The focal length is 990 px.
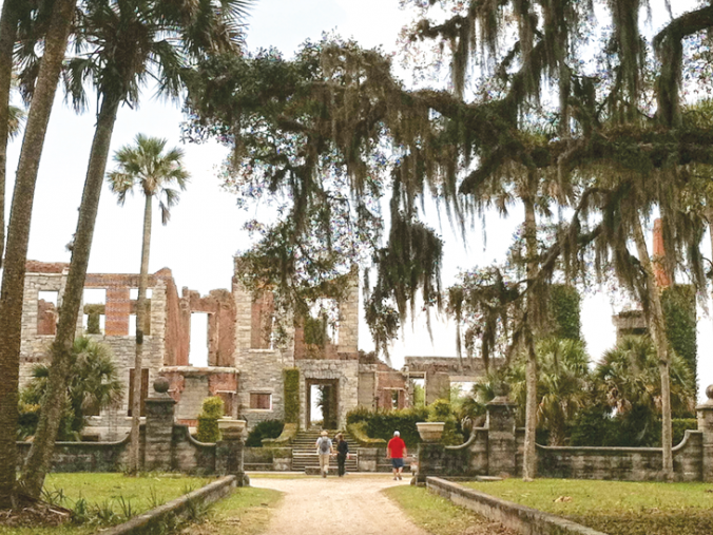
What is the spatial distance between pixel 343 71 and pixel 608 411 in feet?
58.7

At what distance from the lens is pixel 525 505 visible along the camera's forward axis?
11.7 m

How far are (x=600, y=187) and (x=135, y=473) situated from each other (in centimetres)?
1209

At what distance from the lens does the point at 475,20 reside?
10.7 metres

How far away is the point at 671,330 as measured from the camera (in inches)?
1176

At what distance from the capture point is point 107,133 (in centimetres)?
1197

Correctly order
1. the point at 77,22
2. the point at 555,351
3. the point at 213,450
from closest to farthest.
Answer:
the point at 77,22 → the point at 213,450 → the point at 555,351

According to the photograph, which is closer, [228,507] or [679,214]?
[679,214]

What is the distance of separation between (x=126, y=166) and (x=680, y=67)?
15.6 m

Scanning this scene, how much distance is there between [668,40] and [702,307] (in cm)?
612

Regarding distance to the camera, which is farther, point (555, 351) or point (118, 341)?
point (118, 341)

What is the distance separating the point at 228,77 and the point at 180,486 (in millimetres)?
7870

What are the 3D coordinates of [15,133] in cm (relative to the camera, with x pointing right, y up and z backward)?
(-681, 267, -1973)

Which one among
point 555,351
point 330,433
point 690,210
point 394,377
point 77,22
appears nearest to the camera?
point 77,22

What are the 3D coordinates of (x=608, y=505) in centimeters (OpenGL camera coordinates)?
(319, -302, -1262)

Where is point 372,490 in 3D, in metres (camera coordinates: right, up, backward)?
(0.32, -4.40, -19.60)

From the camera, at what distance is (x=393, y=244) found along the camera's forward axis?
10575mm

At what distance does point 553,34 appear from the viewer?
9849mm

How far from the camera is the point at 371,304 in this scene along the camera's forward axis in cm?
1085

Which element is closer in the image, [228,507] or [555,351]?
[228,507]

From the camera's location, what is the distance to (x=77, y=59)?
1235 cm

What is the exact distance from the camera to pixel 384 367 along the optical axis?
1599 inches

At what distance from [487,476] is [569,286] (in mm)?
10289
